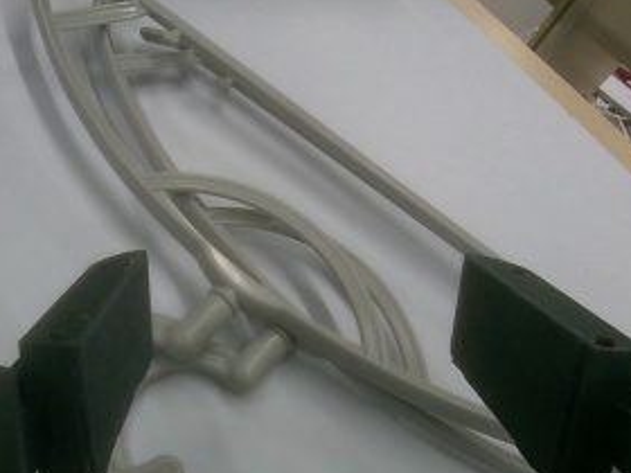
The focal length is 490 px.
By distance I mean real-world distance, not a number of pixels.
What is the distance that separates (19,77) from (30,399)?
0.226 m

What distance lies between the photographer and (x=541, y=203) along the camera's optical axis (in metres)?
0.321

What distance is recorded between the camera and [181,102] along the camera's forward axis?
0.864 ft

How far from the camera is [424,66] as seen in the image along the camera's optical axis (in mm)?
382

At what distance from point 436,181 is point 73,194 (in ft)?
0.655

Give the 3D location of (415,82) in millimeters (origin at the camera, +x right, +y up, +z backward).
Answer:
(70, 110, -364)

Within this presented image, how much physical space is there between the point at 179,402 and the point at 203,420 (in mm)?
11

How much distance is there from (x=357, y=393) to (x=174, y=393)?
7.2 centimetres

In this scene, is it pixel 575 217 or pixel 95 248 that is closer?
pixel 95 248

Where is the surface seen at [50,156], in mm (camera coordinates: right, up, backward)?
(-120, 37, -211)

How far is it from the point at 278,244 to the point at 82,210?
88 millimetres

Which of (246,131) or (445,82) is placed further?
(445,82)

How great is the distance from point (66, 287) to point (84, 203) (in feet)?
0.138

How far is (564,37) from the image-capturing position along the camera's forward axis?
1.741 metres

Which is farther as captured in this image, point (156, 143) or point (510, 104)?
point (510, 104)

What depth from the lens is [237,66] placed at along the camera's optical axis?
0.281 metres

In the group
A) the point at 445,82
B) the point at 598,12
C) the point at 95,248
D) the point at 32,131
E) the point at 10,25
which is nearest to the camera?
the point at 95,248

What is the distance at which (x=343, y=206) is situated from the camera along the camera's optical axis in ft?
0.848

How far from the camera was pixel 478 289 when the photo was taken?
9.6 centimetres

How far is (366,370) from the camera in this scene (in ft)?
0.608

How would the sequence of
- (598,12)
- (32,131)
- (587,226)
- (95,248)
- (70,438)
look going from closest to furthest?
(70,438) < (95,248) < (32,131) < (587,226) < (598,12)

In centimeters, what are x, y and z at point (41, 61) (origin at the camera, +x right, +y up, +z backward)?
(-14.5, 9.3, -24.6)

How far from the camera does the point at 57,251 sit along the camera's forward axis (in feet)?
0.607
